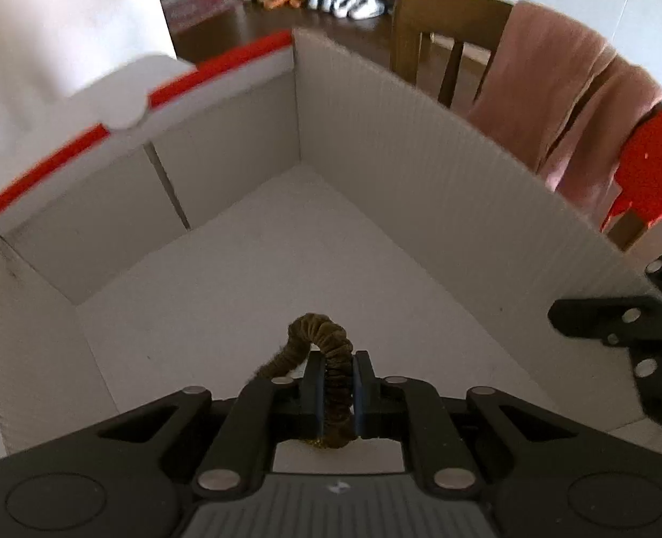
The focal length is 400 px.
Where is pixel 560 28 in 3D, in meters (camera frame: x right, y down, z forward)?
(0.268, -0.282, 0.351)

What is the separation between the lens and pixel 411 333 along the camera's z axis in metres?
0.21

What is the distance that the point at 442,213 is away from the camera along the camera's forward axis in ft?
0.65

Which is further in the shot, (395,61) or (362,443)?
(395,61)

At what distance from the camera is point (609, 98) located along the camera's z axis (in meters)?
0.34

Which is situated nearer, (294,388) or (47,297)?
(294,388)

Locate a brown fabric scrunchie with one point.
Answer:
[319,334]

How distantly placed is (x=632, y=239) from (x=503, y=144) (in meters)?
0.22

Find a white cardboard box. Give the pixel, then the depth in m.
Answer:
(422, 166), 0.191 m

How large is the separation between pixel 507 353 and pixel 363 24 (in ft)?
6.96

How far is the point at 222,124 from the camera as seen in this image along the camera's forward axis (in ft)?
0.67

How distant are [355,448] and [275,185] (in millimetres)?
172

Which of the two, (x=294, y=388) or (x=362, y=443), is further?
(x=362, y=443)

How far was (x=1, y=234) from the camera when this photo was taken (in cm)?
14.9

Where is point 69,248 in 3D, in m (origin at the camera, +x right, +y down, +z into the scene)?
(-0.146, -0.011, 0.190)

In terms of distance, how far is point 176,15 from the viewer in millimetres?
2050

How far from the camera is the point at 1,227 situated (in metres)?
0.15

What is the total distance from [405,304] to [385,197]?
0.06 m

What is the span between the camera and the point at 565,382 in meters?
0.17
